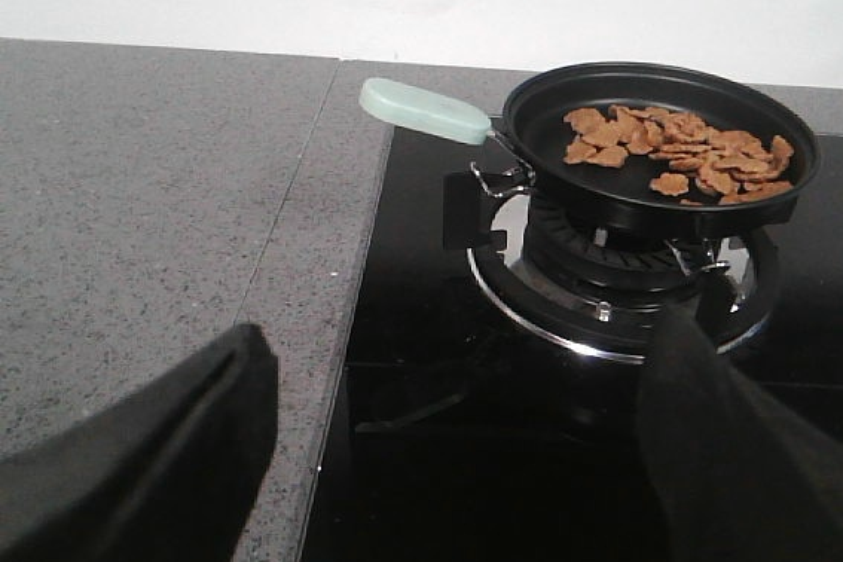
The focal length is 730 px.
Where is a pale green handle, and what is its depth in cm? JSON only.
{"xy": [402, 104], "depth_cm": 33.0}
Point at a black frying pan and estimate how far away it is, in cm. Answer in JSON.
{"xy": [602, 196], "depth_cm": 33.1}
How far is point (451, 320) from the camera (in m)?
0.38
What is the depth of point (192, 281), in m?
0.40
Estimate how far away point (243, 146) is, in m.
0.52
